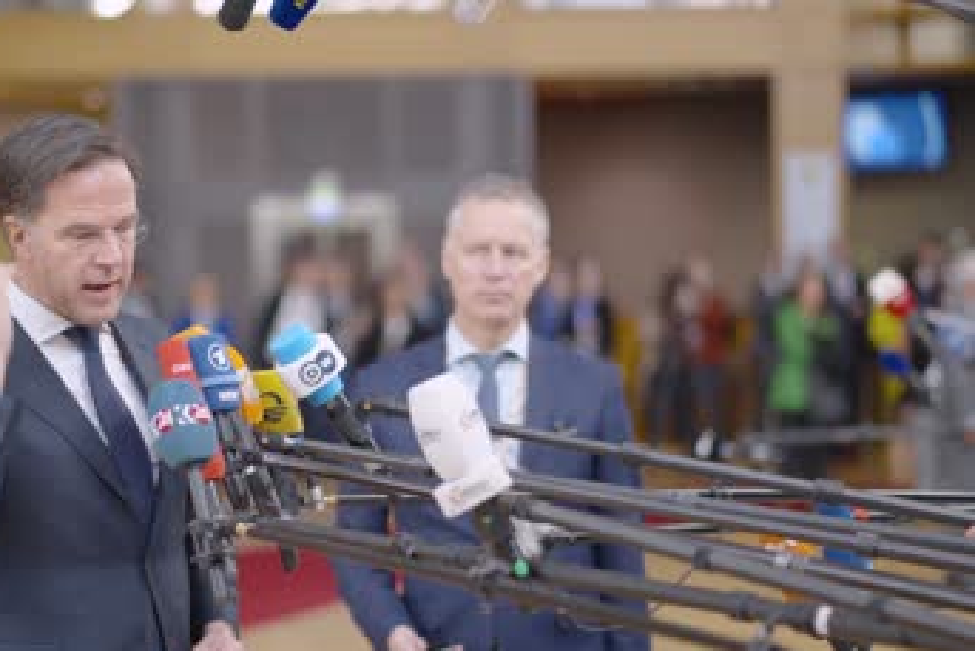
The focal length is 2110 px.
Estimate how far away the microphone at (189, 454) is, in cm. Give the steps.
Opposite edges: (171, 379), (233, 610)
True size across the view ≈ 27.4 cm
Size in the image = √((233 - 171)² + (610 - 379)²) = 239 px
Distance = focal length · true size / size in the image = 2110 · 27.4 / 239 = 241.9 cm
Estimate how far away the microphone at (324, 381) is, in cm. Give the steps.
Opposite edges: (280, 329), (376, 448)
True size across the view ≈ 19.4 cm
Size in the image = √((376 - 280)² + (448 - 329)²) = 153 px
Distance = focal length · true size / size in the image = 2110 · 19.4 / 153 = 267.5 cm
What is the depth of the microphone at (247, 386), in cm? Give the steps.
Opposite edges: (235, 346), (253, 426)
True size across the view ≈ 10.3 cm
Size in the image = √((253 - 235)² + (426 - 346)²) = 82 px
Distance = focal length · true size / size in the image = 2110 · 10.3 / 82 = 265.0 cm
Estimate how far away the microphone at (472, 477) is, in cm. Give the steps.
Opposite edges: (418, 383), (523, 561)
True size across the view ≈ 19.9 cm
Size in the image = √((523 - 418)² + (561 - 383)²) = 207 px
Distance = focal length · true size / size in the image = 2110 · 19.9 / 207 = 202.8 cm
